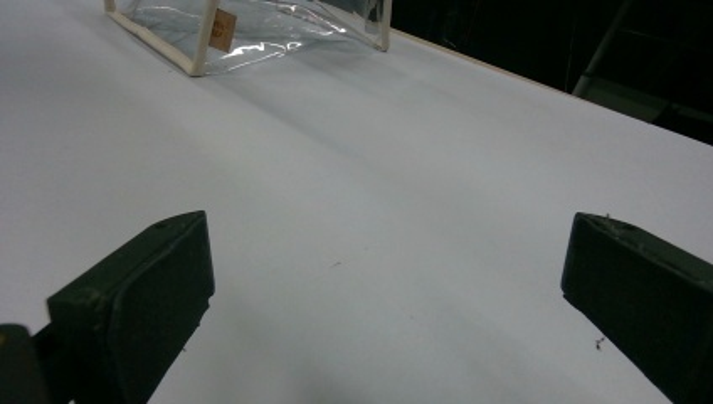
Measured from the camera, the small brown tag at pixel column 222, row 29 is 31.1cm away.
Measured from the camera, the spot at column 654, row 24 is 126.9cm away.
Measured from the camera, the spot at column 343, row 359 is 13.7cm away.
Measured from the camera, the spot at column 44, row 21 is 36.8cm away.
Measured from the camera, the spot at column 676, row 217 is 25.1cm away.
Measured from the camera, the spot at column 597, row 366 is 15.0cm away.
